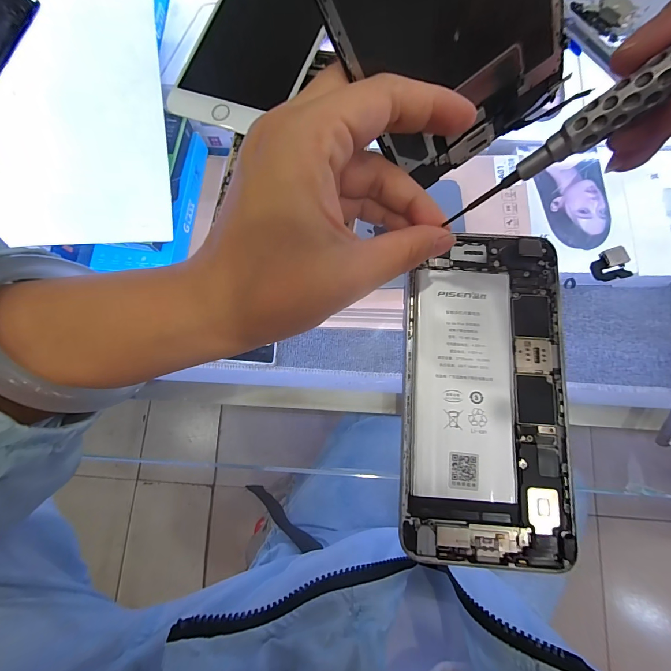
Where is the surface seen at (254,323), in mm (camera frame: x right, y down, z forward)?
(-29, -4, 120)

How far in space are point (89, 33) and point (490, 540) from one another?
0.536m

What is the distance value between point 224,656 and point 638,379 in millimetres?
528

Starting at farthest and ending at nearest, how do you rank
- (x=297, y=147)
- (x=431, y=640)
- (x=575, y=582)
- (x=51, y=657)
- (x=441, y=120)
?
(x=575, y=582) > (x=431, y=640) > (x=51, y=657) > (x=441, y=120) > (x=297, y=147)

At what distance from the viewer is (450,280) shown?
172 mm

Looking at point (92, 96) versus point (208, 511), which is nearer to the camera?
point (92, 96)

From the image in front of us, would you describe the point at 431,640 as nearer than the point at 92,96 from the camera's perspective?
Yes

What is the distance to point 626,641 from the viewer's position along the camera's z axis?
2.865ft

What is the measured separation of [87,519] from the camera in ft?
3.319

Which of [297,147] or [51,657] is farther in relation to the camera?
[51,657]

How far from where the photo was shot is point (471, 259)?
0.176 metres

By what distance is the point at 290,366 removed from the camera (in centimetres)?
44.3

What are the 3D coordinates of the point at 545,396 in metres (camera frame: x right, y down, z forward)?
(0.102, 0.030, 0.160)

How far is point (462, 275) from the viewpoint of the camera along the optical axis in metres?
0.173

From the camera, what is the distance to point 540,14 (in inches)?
4.55

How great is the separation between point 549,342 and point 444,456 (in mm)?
78

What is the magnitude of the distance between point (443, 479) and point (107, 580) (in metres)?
1.271

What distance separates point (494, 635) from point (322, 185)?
0.229 m

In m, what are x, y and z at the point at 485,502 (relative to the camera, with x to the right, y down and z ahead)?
(0.069, 0.077, 0.152)

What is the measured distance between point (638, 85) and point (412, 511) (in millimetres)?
167

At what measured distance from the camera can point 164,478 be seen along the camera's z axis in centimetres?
103.2

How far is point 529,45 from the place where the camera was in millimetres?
121

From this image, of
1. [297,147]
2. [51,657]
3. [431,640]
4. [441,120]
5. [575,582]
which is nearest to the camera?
[297,147]
